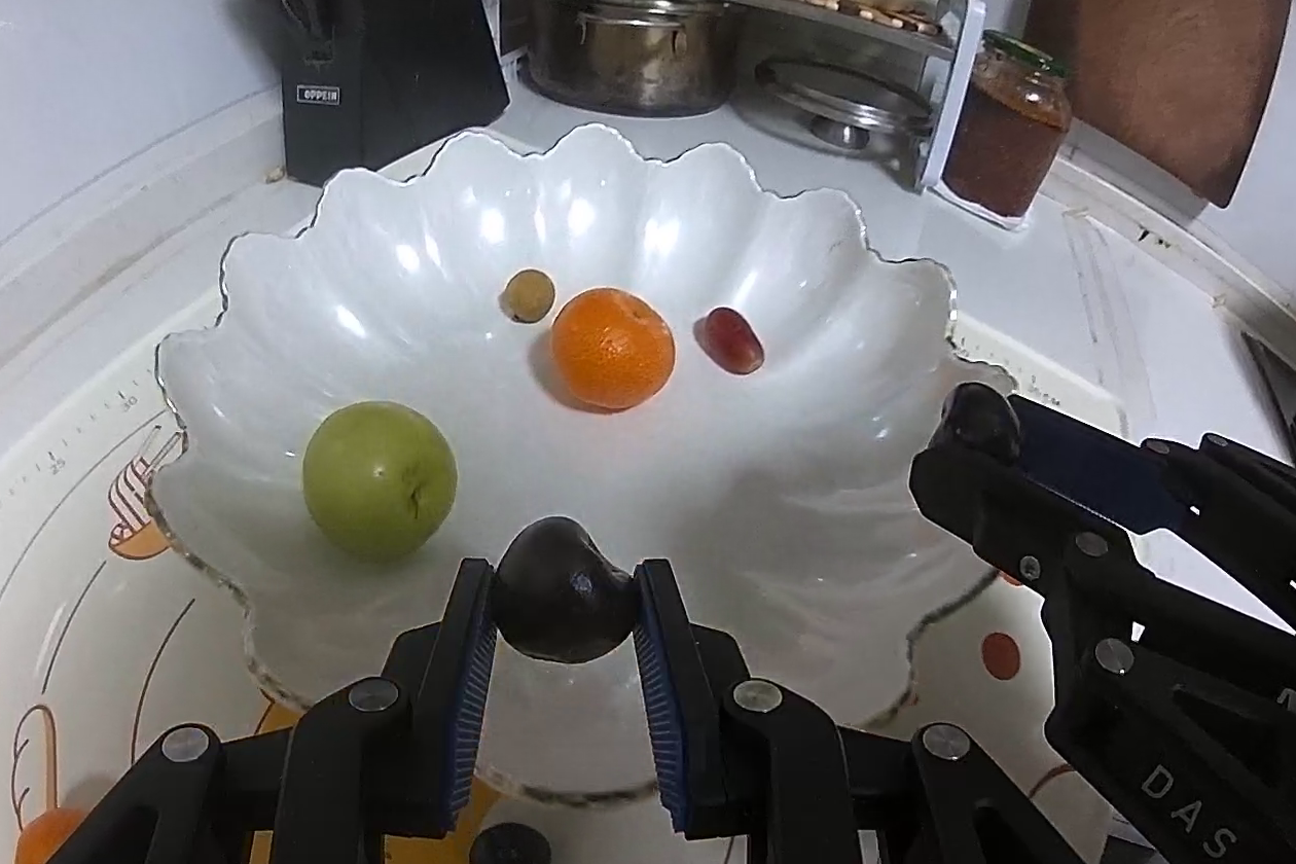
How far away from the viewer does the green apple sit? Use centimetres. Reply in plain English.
The distance from the camera to the green apple is 17.6 cm.
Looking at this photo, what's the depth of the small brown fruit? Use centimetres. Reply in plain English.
The small brown fruit has a depth from the camera of 27.4 cm.
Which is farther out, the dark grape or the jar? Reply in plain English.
Between the jar and the dark grape, the one that lies farther from the camera is the jar.
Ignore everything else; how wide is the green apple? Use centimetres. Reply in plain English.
Edge to edge, the green apple spans 4.9 cm.
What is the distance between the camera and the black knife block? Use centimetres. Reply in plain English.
The black knife block is at a depth of 32.1 cm.
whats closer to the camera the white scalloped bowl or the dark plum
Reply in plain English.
Between the white scalloped bowl and the dark plum, the one more in the foreground is the dark plum.
